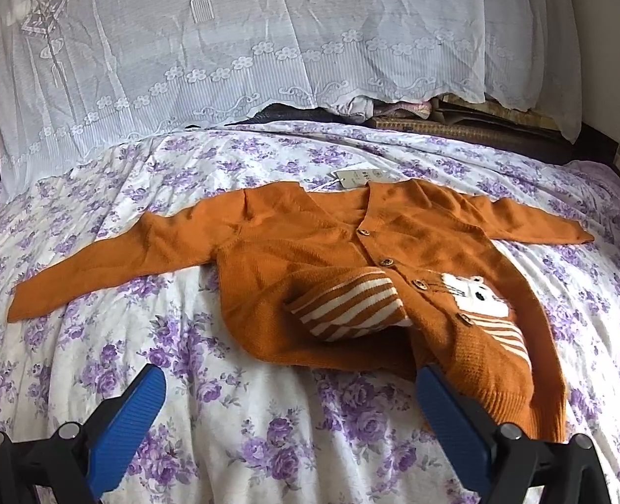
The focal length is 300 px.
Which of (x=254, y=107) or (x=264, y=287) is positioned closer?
(x=264, y=287)

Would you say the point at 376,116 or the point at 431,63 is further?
the point at 376,116

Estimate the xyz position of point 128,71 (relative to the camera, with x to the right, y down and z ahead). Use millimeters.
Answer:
(-473, -508, 610)

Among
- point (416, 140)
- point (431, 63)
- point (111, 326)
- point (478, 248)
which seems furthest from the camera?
point (431, 63)

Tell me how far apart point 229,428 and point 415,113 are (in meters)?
0.81

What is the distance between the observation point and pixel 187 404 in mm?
186

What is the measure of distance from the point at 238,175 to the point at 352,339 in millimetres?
349

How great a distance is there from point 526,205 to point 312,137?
17.02 inches

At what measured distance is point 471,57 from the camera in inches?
22.42

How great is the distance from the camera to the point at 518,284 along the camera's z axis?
26.4cm

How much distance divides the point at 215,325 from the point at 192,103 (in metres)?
0.70

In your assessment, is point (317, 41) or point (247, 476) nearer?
point (247, 476)

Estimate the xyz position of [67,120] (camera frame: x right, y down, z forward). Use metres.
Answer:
(-0.696, -0.415, 0.620)

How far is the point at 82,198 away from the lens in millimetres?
478

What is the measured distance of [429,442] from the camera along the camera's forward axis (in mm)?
158

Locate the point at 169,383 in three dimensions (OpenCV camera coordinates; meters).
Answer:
(-0.105, 0.097, 0.195)

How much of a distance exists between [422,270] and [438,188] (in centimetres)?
19.0

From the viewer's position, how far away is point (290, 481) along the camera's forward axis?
15.3 centimetres

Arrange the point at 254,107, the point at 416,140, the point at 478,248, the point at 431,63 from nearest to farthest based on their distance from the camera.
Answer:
the point at 478,248 → the point at 416,140 → the point at 431,63 → the point at 254,107

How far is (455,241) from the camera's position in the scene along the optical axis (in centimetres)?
32.5

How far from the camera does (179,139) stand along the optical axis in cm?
61.6

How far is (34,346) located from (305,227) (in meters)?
0.34

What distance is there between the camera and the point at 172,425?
0.18 m
